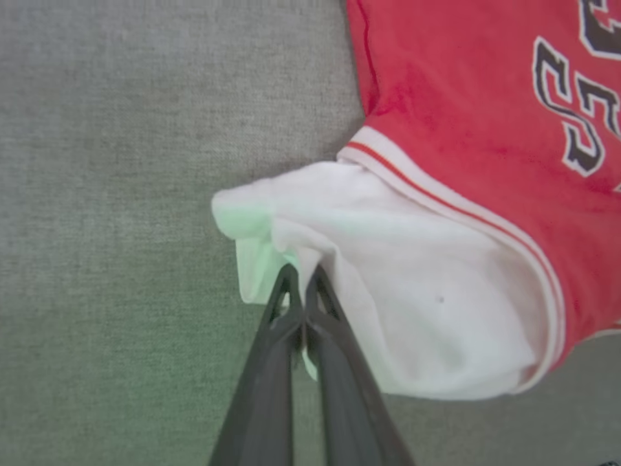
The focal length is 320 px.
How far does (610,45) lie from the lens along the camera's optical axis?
169mm

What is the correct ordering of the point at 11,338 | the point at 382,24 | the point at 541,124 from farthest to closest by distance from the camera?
the point at 541,124
the point at 382,24
the point at 11,338

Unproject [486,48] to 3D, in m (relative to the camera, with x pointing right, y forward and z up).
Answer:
(0.084, 0.148, 0.088)

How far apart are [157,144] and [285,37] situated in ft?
0.219

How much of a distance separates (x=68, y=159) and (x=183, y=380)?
0.088 meters

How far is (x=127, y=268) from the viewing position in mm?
110

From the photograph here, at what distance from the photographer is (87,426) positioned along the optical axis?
107mm

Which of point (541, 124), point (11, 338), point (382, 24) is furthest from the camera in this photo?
point (541, 124)

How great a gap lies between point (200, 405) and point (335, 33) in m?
0.156

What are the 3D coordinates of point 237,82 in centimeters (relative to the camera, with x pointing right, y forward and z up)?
(-2.8, 12.0, 5.8)

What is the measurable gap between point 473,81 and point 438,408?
0.147 metres

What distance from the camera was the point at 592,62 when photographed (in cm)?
16.6

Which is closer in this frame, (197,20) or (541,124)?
(197,20)

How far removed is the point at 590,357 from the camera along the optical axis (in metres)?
0.154

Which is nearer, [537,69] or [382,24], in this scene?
[382,24]

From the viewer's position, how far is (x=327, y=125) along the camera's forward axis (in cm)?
12.7

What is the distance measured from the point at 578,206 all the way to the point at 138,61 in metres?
0.207

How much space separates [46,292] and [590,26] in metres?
0.281

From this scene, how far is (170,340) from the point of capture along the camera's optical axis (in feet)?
0.370

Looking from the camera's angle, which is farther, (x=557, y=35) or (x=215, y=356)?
(x=557, y=35)

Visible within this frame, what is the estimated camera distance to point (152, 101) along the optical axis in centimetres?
11.3

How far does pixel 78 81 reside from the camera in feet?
0.356

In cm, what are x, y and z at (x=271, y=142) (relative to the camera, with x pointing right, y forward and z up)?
(-1.5, 12.2, 3.5)
